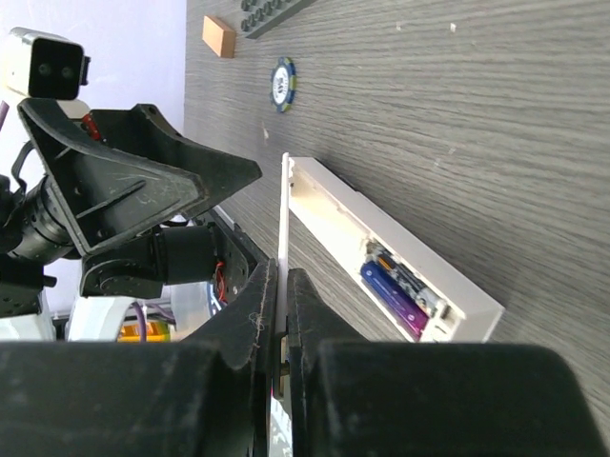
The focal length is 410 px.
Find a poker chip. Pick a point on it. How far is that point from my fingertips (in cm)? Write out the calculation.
Where the fingertips would meet: pixel (281, 276), depth ≈ 14.9 cm
Poker chip: pixel (283, 75), depth ≈ 30.1 cm
Forward = object depth − fingertip depth = 30.1 − 14.9 = 15.2 cm
Right of the fingertips ≈ -0.2 cm
Down from the fingertips ≈ -13.0 cm
Distance = √(forward² + right² + down²) = √(15.2² + (-0.2)² + (-13.0)²) = 20.0 cm
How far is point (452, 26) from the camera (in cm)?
16.6
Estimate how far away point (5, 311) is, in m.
0.363
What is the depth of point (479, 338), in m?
0.151
